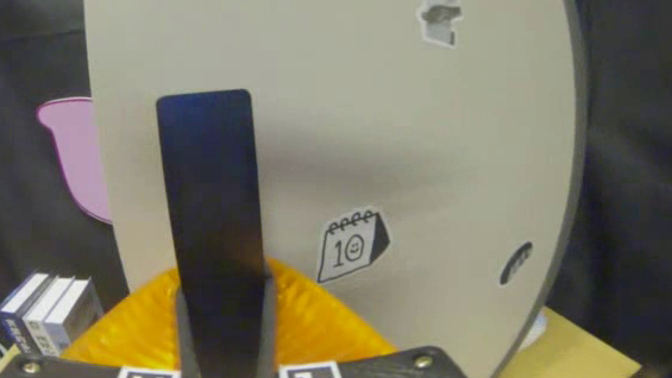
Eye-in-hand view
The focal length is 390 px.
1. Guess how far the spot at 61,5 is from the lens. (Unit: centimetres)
Around 47.7 centimetres.
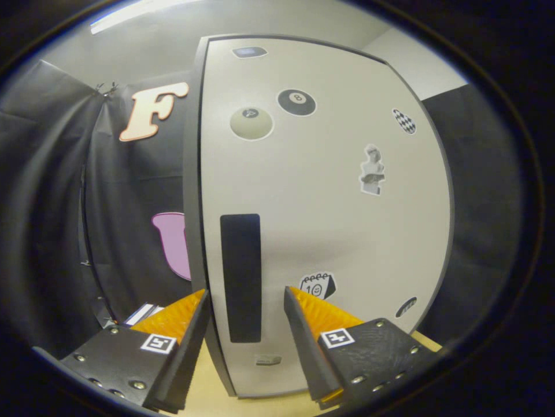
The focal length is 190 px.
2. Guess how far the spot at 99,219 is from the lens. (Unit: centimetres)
Around 48.6 centimetres.
